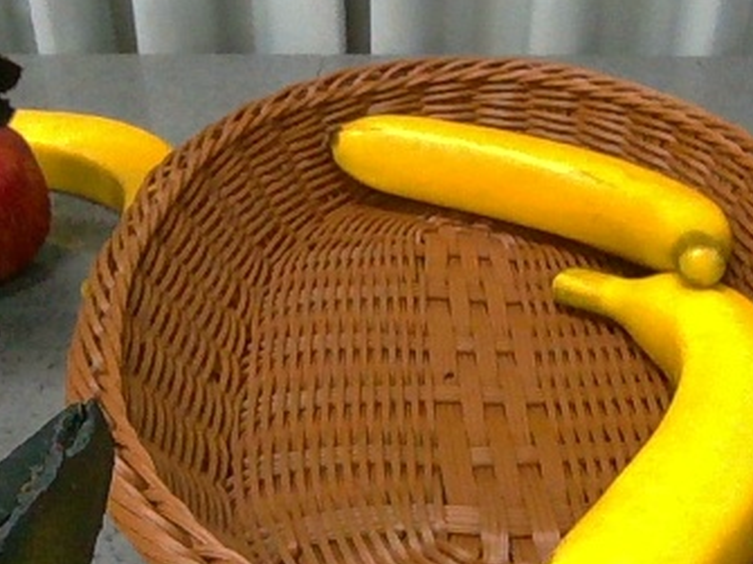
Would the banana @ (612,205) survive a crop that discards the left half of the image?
Yes.
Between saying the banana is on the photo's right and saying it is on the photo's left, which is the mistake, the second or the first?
The second.
